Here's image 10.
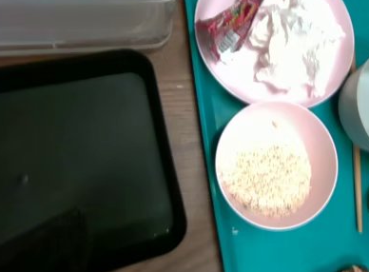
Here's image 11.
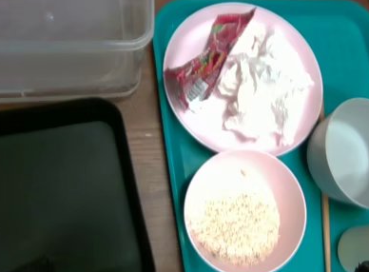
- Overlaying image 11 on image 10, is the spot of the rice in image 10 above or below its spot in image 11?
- above
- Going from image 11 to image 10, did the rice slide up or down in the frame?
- up
